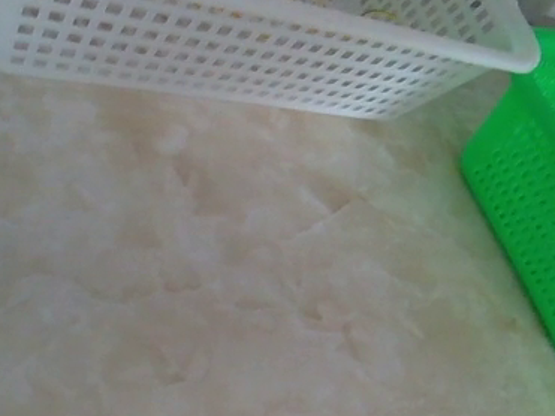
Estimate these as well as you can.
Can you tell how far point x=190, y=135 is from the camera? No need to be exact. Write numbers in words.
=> Three hundred thirty-nine millimetres.
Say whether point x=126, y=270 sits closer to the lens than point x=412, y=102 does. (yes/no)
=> Yes.
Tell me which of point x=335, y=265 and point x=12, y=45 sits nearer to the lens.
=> Point x=12, y=45.
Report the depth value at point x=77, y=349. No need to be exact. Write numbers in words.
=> Two hundred forty-four millimetres.
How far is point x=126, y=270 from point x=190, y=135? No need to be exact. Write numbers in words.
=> Ninety-eight millimetres.
